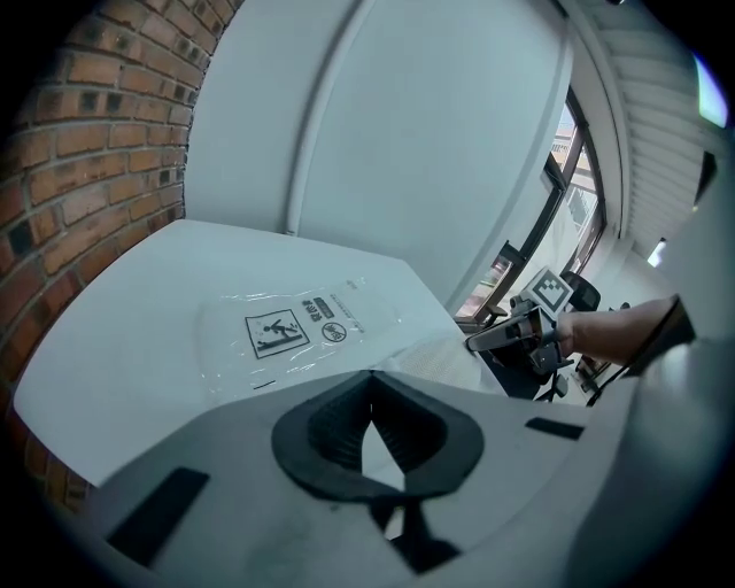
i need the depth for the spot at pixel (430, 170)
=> 54.2 centimeters
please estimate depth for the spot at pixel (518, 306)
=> 25.0 centimeters
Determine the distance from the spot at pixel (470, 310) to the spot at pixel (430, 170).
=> 178.0 centimeters
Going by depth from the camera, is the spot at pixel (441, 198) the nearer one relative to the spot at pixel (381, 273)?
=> no
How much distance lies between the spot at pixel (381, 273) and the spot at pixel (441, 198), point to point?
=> 41.9 centimeters
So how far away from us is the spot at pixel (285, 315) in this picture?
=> 25.5 centimeters
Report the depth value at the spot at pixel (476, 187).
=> 61.1 centimeters
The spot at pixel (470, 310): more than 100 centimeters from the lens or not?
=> yes
